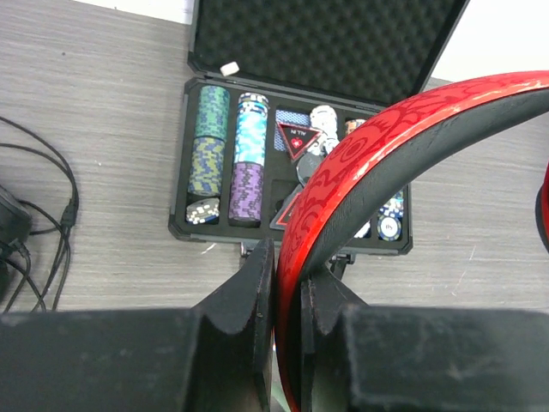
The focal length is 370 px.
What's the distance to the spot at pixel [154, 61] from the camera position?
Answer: Roughly 53.2 cm from the viewpoint.
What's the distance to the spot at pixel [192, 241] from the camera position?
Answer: Roughly 49.5 cm from the viewpoint.
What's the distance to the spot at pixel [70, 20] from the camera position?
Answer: Roughly 51.2 cm from the viewpoint.
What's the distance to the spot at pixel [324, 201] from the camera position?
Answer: Roughly 9.6 cm from the viewpoint.
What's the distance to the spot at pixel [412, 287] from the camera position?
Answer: Roughly 56.7 cm from the viewpoint.
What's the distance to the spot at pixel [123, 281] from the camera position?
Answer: Roughly 46.5 cm from the viewpoint.
